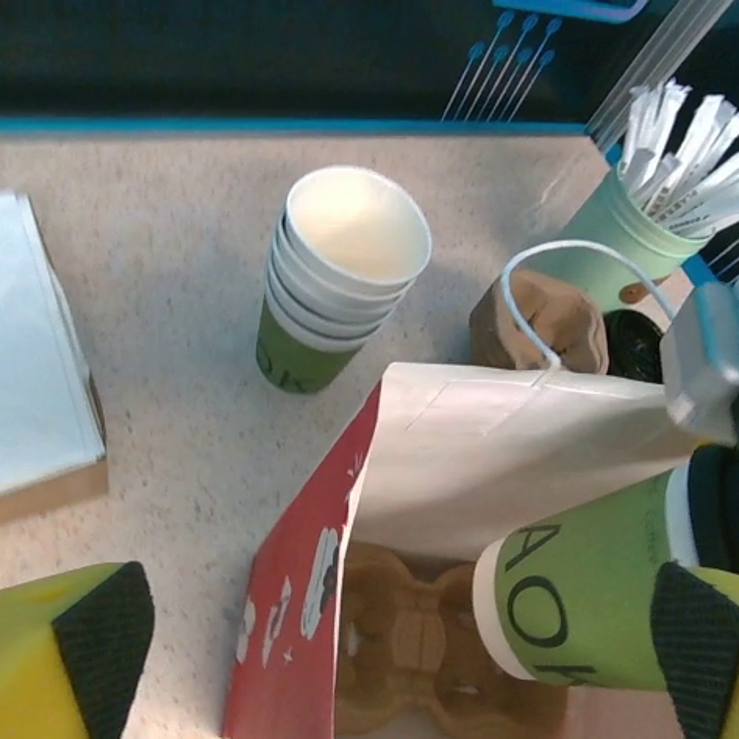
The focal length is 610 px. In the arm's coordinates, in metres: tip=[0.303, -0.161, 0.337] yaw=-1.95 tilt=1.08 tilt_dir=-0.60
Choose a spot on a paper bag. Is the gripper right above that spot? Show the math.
Paper bag: at (453, 456)
Spot straight below the gripper: (185, 709)
Error right in the picture ≈ 0.078 m
Error up in the picture ≈ 0.093 m
Picture right, in the arm's axes = (cos(yaw), sin(yaw)) = (cos(-1.95), sin(-1.95)) = (-0.370, -0.929)
Picture up, in the arm's axes = (-sin(yaw), cos(yaw)) = (0.929, -0.370)
Move = error right · picture right + error up · picture up = 0.078 · (-0.370, -0.929) + 0.093 · (0.929, -0.370) = (0.058, -0.107) m
New position = tip + move = (0.303, -0.161) + (0.058, -0.107) = (0.361, -0.268) m
Length of the move = √(0.058² + (-0.107)²) = 0.122 m
Lined up (within 0.02 m)? 0.122 ≥ 0.02, so no
